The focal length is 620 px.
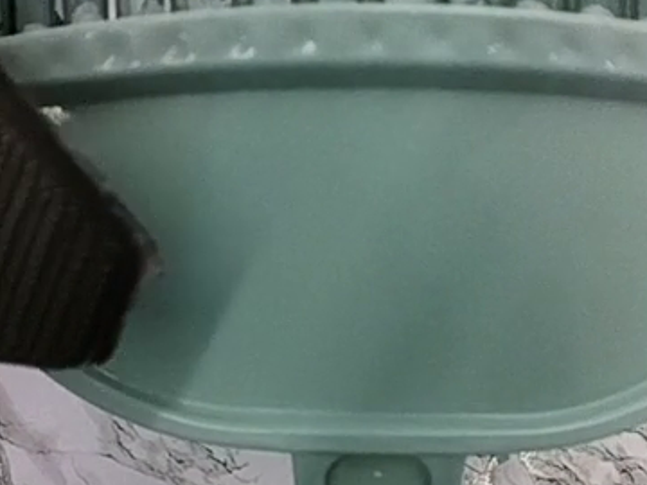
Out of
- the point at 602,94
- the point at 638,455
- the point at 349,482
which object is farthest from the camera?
the point at 638,455

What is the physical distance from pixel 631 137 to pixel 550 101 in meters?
0.010

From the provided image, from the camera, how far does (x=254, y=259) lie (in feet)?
0.231

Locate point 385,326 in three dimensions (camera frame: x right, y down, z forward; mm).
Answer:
(7, 10, 71)

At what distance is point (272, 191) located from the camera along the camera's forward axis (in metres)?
0.068

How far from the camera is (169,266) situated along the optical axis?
0.071 metres

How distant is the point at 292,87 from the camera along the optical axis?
0.209ft

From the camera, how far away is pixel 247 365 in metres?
0.075

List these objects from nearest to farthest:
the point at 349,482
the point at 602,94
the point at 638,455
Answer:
the point at 602,94 → the point at 349,482 → the point at 638,455

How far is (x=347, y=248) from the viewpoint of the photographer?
0.069 metres

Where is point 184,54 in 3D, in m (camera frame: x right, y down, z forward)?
(-0.015, -0.020, 0.063)

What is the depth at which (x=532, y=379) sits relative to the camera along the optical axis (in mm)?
71

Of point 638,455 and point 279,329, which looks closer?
point 279,329

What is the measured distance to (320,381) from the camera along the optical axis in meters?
0.074

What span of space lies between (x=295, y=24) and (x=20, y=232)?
0.034 meters

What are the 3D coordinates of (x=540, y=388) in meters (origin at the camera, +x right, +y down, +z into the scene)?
(0.027, 0.018, 0.072)

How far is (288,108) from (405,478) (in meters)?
0.051

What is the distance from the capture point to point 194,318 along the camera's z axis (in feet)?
0.240

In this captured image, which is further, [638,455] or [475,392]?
[638,455]

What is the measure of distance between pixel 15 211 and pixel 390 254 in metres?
0.040

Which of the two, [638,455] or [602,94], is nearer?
[602,94]
